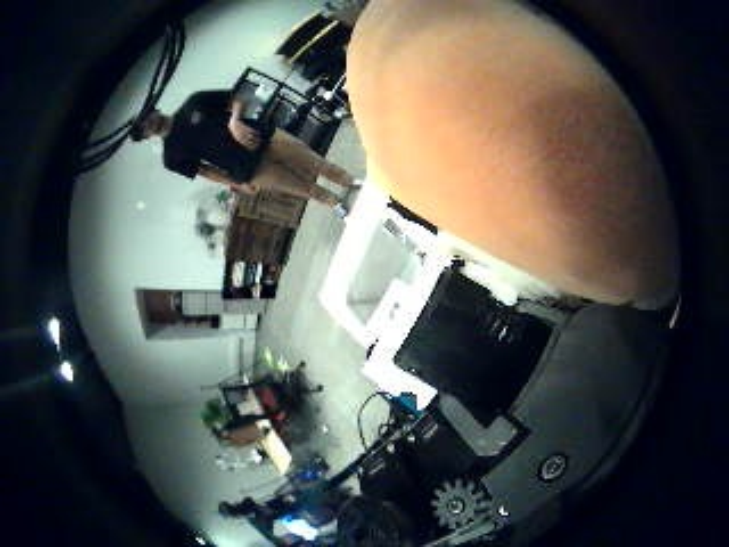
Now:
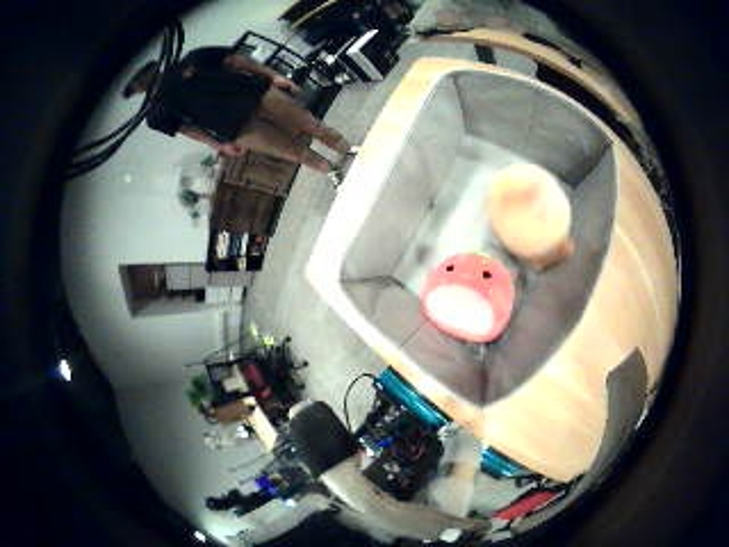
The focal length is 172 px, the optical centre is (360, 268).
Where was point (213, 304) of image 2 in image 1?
[228, 330]
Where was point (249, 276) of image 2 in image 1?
[263, 304]
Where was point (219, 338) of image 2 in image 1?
[234, 363]
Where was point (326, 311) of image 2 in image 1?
[340, 335]
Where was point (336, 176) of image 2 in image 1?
[342, 208]
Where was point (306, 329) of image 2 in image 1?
[320, 354]
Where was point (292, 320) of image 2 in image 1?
[307, 345]
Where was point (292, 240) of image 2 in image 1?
[305, 269]
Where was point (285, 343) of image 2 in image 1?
[300, 368]
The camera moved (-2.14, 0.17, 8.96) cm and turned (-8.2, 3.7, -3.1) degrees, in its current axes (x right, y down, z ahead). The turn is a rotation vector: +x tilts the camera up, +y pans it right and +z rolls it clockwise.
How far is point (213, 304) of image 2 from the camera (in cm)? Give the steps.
Match in image 1: (228, 330)
Lens distortion: too large to triangulate
Depth by eye ~ 235.3 cm
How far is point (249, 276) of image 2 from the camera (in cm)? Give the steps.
Match in image 1: (263, 304)
Lens distortion: too large to triangulate
Depth by eye ~ 246.6 cm
